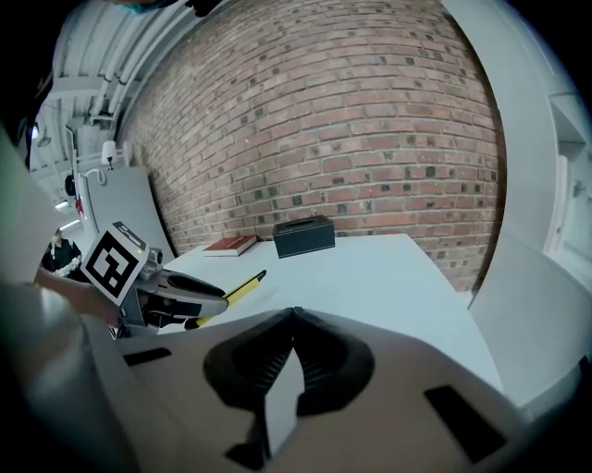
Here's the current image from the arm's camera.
Operator: Which has the larger distance to the camera, the black box located at [302, 235] or the red book located at [231, 245]?
Robot: red book
Operator: Point [363, 186] is how far from the camera? In centimetres, please.
Robot: 47
Operator: the depth at point [294, 120]? In centimetres, please.
Robot: 44
Operator: Give me the range from the camera to point [186, 151]. In centimetres, please.
Robot: 62
Operator: Give me the depth of point [420, 174]. In centimetres, please.
Robot: 38
Operator: Work out how far point [401, 205] is from the camera's viewpoint. In centimetres, please.
Robot: 45
Operator: Which object has the greater depth, point [197, 307] or point [389, 187]?
Robot: point [389, 187]
